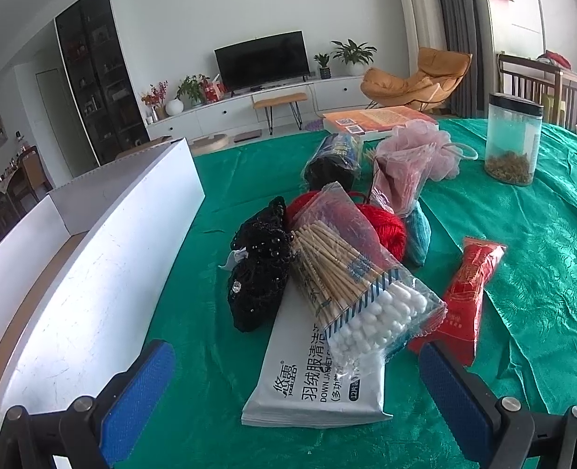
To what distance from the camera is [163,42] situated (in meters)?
2.30

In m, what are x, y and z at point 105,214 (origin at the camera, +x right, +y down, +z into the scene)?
(-0.154, -0.020, 0.209)

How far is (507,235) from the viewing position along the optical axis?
23.5 cm

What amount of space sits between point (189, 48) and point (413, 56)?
219.7 cm

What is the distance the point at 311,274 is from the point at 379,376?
0.265 feet

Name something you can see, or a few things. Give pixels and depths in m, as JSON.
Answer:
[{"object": "white open box", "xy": [71, 274], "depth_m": 0.152}, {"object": "white wipes pack", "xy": [315, 382], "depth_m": 0.151}, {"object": "red packet", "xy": [469, 297], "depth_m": 0.162}, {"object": "cotton swab bag", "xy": [357, 283], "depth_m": 0.161}, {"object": "black beaded pouch", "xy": [259, 265], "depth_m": 0.194}]

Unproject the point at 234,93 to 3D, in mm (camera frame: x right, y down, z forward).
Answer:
(-552, -1440, 2655)

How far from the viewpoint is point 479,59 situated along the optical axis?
1.75 metres

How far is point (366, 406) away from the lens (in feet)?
0.43

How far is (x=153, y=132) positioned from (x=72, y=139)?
148.8cm

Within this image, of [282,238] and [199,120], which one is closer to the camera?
[282,238]

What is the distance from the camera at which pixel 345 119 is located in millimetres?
548

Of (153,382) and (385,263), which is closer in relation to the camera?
(153,382)

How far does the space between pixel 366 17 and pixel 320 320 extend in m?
3.09

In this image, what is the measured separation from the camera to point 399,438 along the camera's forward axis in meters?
0.12

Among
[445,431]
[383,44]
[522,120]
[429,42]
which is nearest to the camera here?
[445,431]

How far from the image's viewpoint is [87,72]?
2.30m

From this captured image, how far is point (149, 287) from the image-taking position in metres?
0.25
